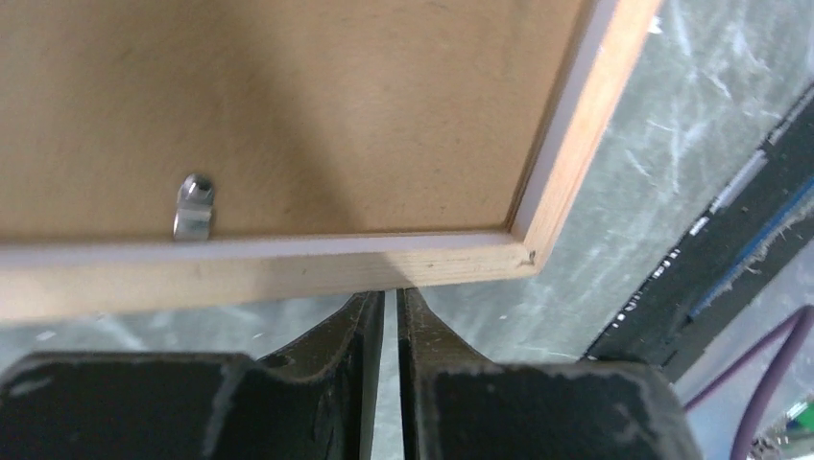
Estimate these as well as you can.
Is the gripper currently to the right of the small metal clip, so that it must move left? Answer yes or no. yes
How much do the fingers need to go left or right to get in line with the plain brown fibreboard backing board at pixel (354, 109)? left 0.8 cm
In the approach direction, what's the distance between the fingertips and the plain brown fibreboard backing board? around 1.5 cm
